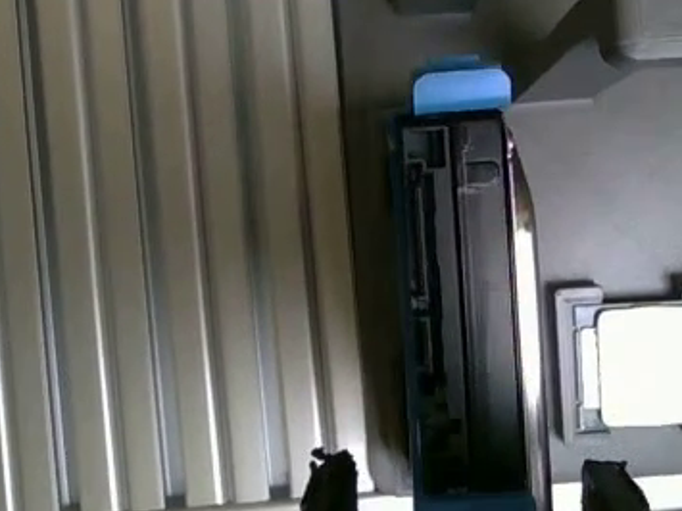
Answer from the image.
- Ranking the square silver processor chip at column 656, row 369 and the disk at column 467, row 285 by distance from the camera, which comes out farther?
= square silver processor chip
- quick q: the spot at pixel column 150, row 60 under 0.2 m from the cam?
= no
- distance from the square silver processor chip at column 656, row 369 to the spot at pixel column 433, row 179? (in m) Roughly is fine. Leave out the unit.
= 0.17
